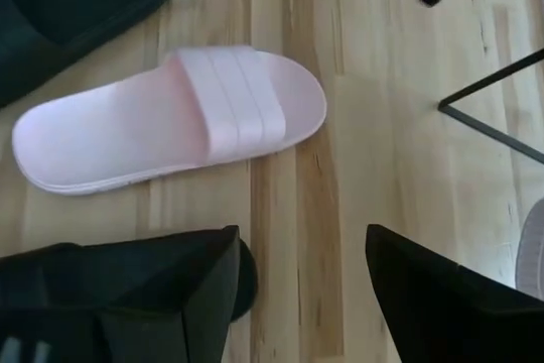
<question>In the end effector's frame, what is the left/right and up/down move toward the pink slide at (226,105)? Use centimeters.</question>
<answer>left: 4.9cm, then up: 2.2cm</answer>
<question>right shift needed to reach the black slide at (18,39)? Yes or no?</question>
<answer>no</answer>
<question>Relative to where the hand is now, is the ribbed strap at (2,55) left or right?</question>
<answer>left</answer>
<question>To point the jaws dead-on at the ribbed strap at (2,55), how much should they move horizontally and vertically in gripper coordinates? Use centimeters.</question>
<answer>left: 20.5cm, then up: 5.8cm</answer>
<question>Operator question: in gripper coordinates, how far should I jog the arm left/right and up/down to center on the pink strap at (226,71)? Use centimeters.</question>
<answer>left: 5.1cm, then up: 4.7cm</answer>
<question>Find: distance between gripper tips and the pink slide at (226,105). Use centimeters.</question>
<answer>16.9cm</answer>
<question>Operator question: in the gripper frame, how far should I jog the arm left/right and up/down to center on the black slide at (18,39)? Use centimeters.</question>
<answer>left: 19.3cm, then up: 6.9cm</answer>
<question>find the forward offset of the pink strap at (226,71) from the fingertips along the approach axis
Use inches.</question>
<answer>7.0in</answer>
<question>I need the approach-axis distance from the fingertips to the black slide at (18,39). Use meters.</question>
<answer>0.153m</answer>
